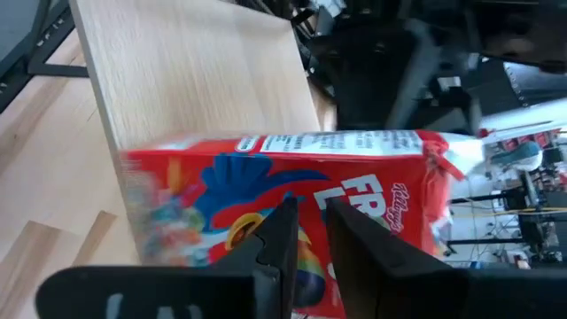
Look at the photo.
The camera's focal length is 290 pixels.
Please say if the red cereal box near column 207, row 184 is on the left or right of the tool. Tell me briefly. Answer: Should be left.
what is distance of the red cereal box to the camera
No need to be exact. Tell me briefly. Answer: Approximately 12 cm.
